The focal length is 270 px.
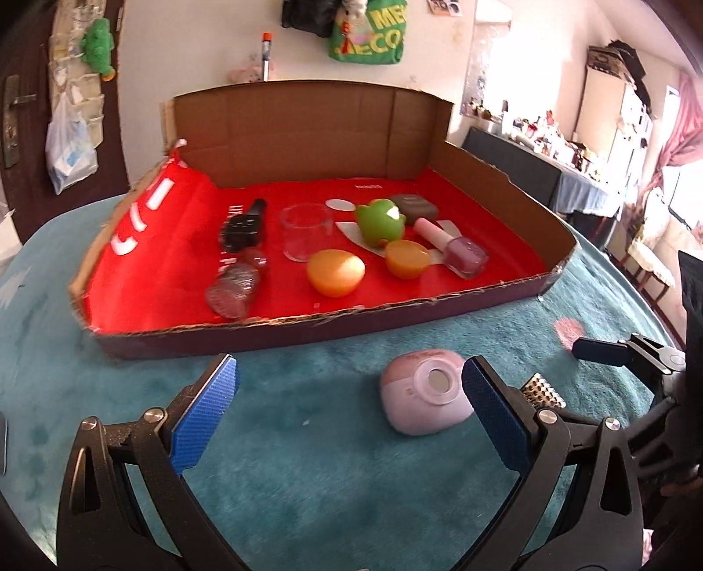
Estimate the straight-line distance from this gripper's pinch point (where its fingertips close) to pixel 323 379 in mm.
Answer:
28

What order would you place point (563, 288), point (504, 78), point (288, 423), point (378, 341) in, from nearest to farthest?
point (288, 423), point (378, 341), point (563, 288), point (504, 78)

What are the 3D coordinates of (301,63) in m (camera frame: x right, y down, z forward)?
(-0.206, -0.935, 0.879)

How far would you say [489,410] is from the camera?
7.9cm

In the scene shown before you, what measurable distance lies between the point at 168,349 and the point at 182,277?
0.076 meters

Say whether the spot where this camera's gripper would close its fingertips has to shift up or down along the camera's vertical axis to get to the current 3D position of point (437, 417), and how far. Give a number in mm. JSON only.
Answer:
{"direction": "down", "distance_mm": 30}

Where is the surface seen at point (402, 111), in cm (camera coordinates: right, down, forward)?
(7.1, -22.6, 30.7)

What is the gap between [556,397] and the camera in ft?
0.354

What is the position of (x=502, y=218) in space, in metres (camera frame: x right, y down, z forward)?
(0.165, -0.067, 0.253)

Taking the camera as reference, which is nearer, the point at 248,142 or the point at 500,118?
the point at 248,142

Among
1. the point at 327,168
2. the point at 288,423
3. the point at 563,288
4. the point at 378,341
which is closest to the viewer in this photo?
the point at 288,423

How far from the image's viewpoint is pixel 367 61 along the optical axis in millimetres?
865

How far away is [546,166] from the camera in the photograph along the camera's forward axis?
876mm

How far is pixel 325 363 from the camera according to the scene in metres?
0.151

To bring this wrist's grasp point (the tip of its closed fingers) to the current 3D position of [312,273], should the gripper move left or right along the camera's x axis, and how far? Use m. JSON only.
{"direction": "left", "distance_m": 0.024}

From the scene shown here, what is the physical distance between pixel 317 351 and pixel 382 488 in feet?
0.285

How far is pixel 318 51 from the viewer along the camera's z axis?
0.854 meters

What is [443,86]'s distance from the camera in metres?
1.098

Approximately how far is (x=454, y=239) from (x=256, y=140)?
0.257 metres

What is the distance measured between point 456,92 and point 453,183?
4.228ft

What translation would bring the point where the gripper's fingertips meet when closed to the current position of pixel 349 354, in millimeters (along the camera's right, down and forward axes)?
(1, 9, 27)

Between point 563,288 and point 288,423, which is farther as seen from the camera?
point 563,288

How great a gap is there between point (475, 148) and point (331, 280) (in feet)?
4.962

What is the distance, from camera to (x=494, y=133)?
1229 mm

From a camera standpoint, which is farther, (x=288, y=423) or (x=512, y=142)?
(x=512, y=142)

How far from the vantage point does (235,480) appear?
93mm

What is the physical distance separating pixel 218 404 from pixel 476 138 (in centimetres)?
162.7
